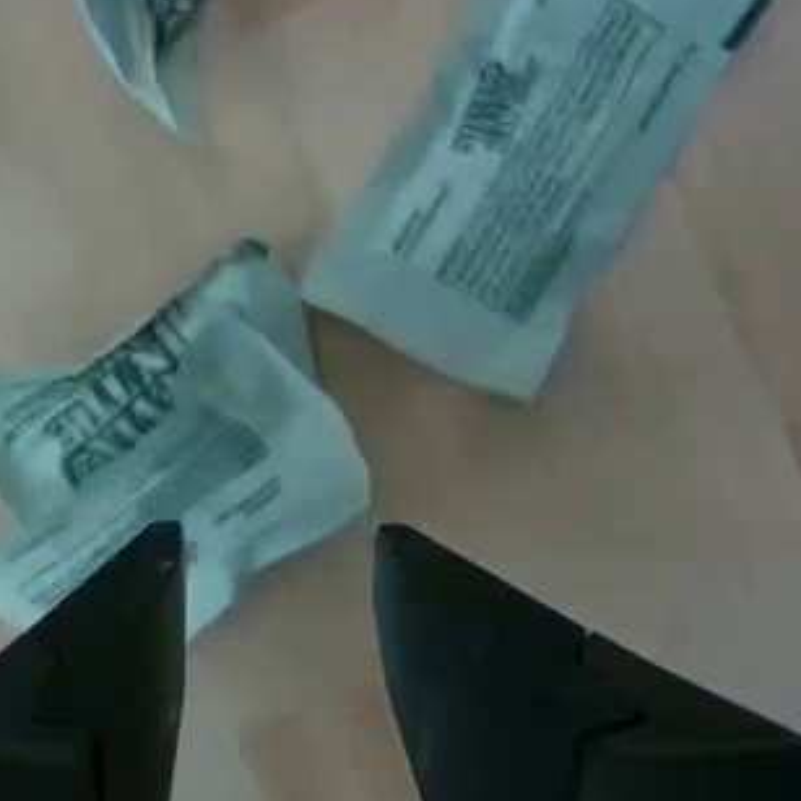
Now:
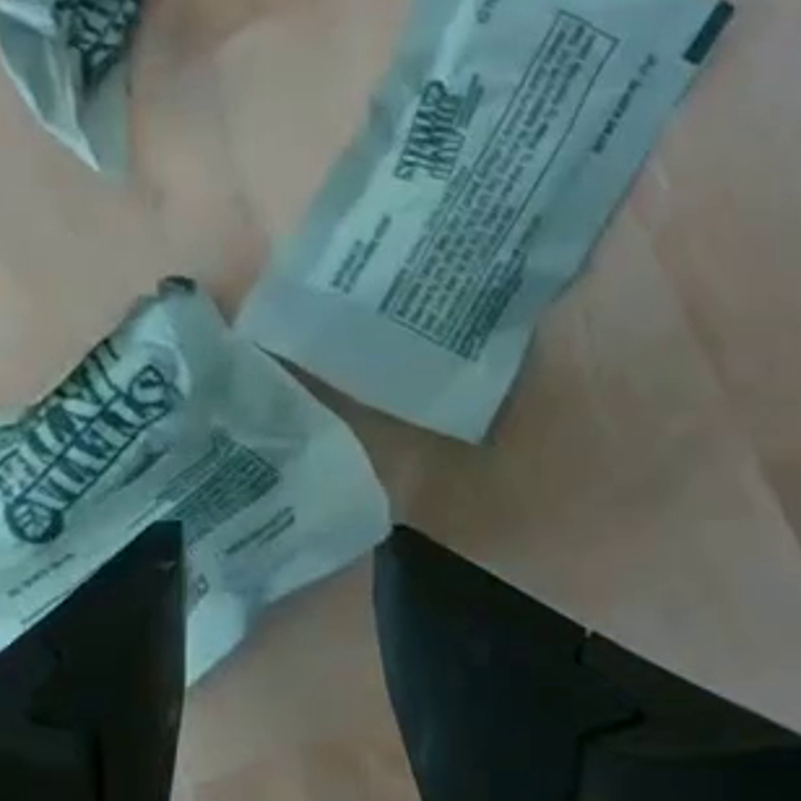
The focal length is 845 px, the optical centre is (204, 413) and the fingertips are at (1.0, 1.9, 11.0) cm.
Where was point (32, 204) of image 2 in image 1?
[99, 163]
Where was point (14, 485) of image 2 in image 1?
[76, 433]
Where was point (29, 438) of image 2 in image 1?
[95, 389]
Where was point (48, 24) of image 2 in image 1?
out of view
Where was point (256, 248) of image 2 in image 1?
[318, 212]
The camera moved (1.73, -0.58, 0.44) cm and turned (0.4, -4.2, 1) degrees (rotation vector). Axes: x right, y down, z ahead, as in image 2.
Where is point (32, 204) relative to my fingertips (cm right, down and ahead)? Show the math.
Same point in image 1: (99, 163)
Lens distortion: small
Corrected for the turn = (99, 163) rotated by (-0.4, 4.2, -1) degrees = (157, 172)
Disparity in x = 157 - 32 = 125 px
Pixels from centre = 157 - 204 = -47 px
Depth = (focal length * move right - pixels from centre * move ahead) / disparity = (845 * 1.73 - (-47) * 0.44) / 125 = (1461.85 - (-20.68)) / 125 = 1482.53 / 125 = 11.9 cm
Right of the camera = (x - centre x) * depth / focal length = (32 - 204) * 11.9 / 845 = -2.4 cm
Down from the camera = (y - centre y) * depth / focal length = (204 - 413) * 11.9 / 845 = -2.9 cm
Offset = (right, down, depth) - fingertips = (-2.4, -2.9, 11.9) - (1.0, 1.9, 11.0) = (-3.4, -4.8, 0.9) cm
Is that point where the fingertips would close? no
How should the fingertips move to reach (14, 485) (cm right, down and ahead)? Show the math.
Same point in image 1: (76, 433)
Lens distortion: small
Corrected for the turn = (76, 433) rotated by (-0.4, 4.2, -1) degrees = (139, 440)
Disparity in x = 139 - 14 = 125 px
Pixels from centre = 139 - 204 = -65 px
Depth = (focal length * move right - pixels from centre * move ahead) / disparity = (845 * 1.73 - (-65) * 0.44) / 125 = (1461.85 - (-28.6)) / 125 = 1490.45 / 125 = 11.9 cm
Right of the camera = (x - centre x) * depth / focal length = (14 - 204) * 11.9 / 845 = -2.7 cm
Down from the camera = (y - centre y) * depth / focal length = (485 - 413) * 11.9 / 845 = 1.0 cm
Offset = (right, down, depth) - fingertips = (-2.7, 1.0, 11.9) - (1.0, 1.9, 11.0) = (-3.7, -0.9, 0.9) cm
Is that point where the fingertips would close? maybe
